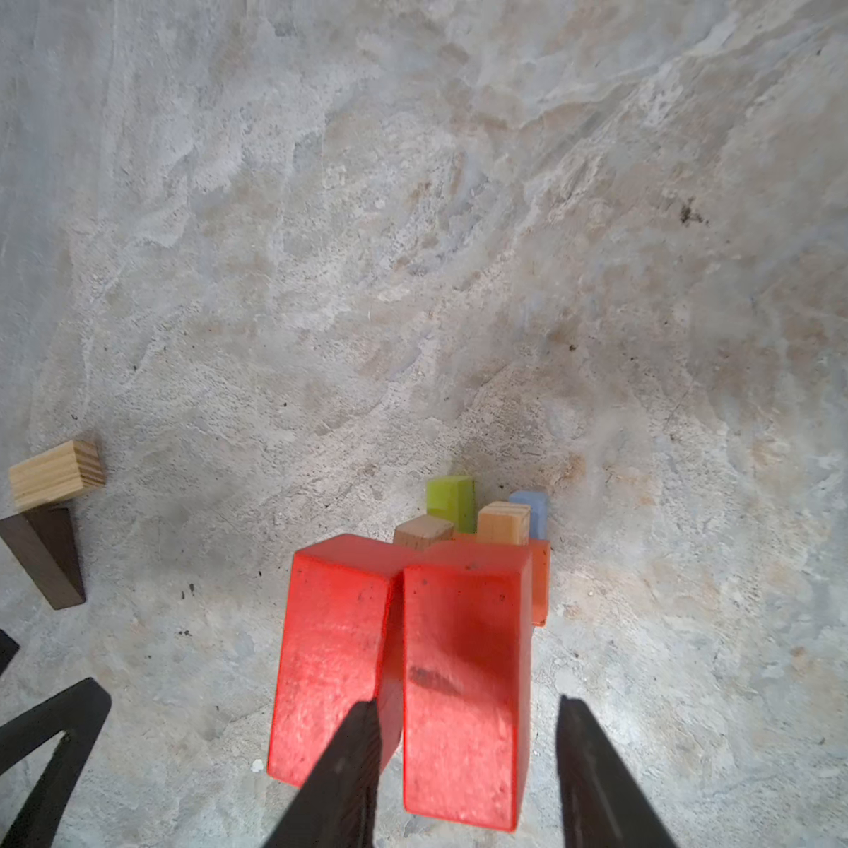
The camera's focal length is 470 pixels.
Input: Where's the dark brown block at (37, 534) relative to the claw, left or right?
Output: left
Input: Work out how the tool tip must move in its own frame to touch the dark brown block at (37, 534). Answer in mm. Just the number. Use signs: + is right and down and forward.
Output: -262, 84, 184
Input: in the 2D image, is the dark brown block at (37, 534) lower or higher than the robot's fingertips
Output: Higher
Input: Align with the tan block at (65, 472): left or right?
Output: left
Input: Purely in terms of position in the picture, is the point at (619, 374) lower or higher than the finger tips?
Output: Higher
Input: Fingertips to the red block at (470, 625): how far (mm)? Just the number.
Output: 23
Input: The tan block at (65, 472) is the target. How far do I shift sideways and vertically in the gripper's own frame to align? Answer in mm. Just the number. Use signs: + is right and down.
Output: -244, 52
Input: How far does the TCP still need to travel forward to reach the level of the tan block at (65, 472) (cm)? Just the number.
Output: 20.0
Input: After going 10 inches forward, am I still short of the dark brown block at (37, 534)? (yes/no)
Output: No
